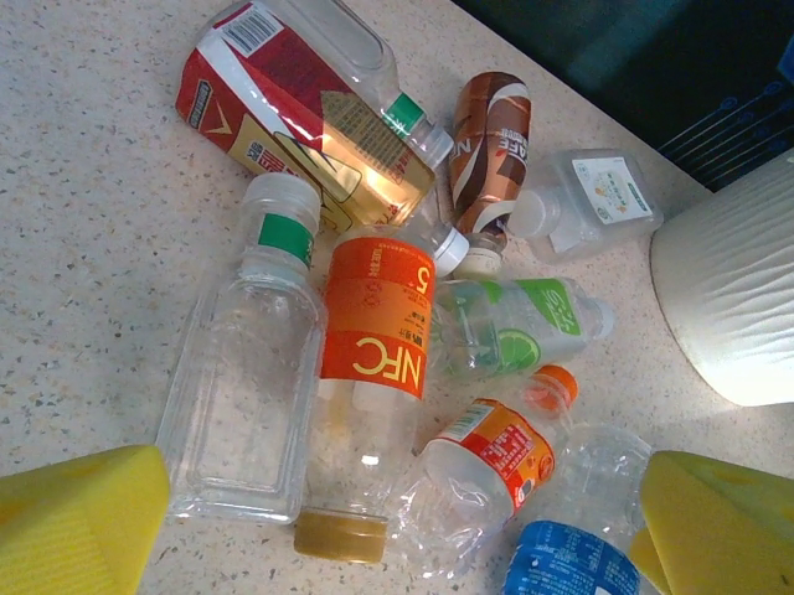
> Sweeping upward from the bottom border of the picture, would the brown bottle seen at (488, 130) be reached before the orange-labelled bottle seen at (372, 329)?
No
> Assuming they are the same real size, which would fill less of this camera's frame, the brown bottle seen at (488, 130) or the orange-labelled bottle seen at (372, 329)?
The brown bottle
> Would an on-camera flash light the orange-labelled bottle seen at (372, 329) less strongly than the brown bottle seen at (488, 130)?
No
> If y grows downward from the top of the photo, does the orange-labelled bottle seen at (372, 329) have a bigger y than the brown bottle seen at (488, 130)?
Yes
